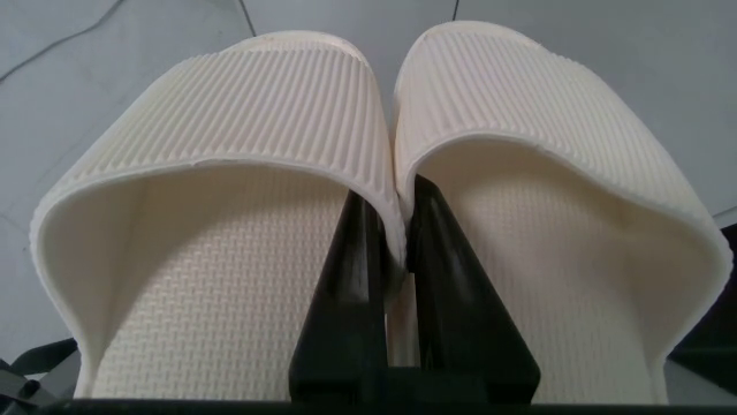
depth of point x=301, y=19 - 610 millimetres
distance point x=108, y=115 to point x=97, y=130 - 36 millimetres
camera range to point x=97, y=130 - 719 millimetres
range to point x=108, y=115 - 722 millimetres
